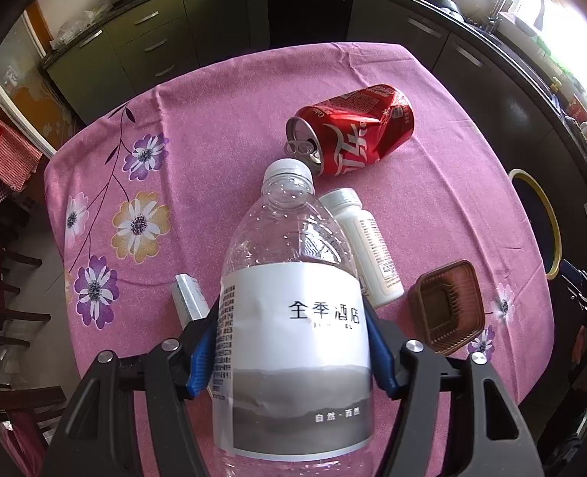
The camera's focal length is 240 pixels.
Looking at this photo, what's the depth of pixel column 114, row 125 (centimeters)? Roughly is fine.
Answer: About 21 cm from the camera.
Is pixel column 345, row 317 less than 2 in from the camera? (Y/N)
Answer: N
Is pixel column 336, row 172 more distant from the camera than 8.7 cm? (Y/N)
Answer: Y
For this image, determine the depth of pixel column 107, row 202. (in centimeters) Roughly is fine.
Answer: 19 cm, roughly.
